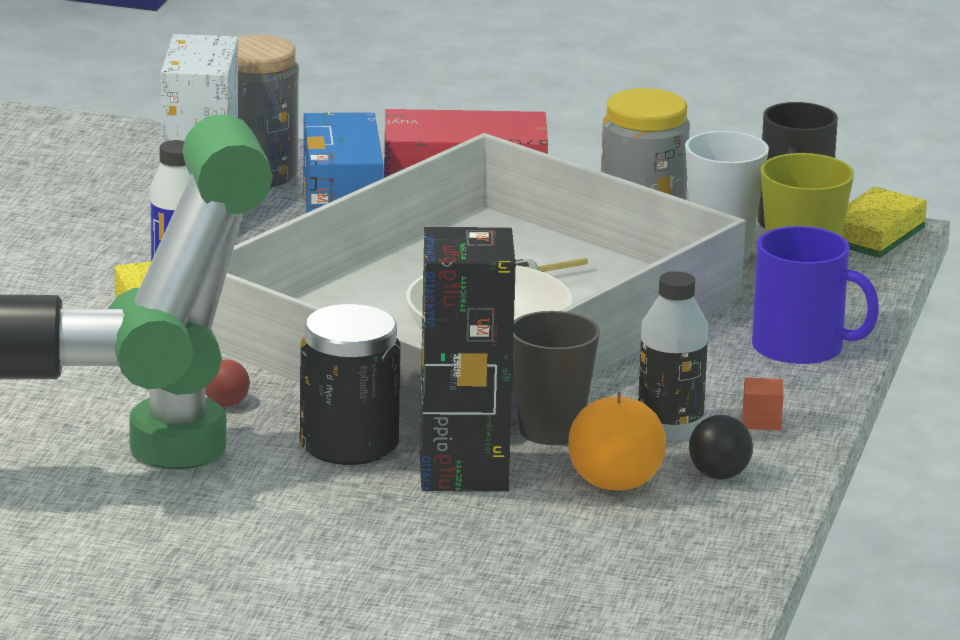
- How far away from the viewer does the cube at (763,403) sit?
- 3.61 m
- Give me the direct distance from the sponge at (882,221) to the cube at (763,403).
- 0.40 m
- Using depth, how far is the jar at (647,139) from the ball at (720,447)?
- 0.54 m
